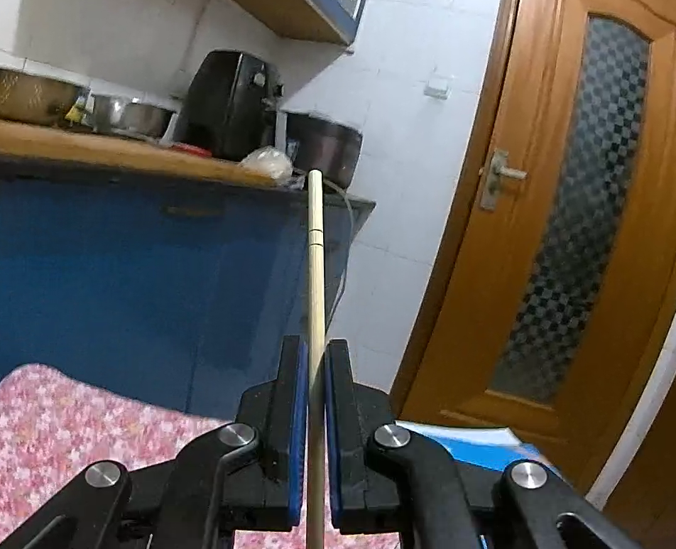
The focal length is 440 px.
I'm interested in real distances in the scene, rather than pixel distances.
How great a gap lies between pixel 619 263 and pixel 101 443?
141.6 centimetres

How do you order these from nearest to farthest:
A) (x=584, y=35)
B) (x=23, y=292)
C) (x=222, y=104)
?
(x=23, y=292)
(x=222, y=104)
(x=584, y=35)

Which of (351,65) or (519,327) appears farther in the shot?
(351,65)

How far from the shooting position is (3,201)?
1.161ft

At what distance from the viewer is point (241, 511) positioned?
6.8 cm

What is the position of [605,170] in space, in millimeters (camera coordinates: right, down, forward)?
(845, -308, 1161)

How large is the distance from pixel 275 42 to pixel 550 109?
1.029 m

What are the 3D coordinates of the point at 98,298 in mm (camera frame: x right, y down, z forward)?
(-328, 38, 536)

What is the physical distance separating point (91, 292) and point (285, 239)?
1.806 ft

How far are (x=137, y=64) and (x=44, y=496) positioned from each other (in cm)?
108.7

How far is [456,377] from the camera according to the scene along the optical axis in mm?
1353

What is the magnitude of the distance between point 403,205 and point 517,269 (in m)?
0.438

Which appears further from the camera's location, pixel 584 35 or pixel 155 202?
pixel 584 35

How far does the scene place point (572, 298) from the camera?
4.089 ft

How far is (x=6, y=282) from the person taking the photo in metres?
0.387

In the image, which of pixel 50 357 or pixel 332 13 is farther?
pixel 332 13

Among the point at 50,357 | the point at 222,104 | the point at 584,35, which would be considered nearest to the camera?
the point at 50,357

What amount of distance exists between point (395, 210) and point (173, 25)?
924 mm

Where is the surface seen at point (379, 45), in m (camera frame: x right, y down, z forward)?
(0.155, -0.812, 1.405)

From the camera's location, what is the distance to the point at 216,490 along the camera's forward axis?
6.7cm

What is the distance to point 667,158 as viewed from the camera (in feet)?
3.579

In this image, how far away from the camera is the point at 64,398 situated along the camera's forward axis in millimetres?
330

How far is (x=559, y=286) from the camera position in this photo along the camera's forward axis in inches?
49.28
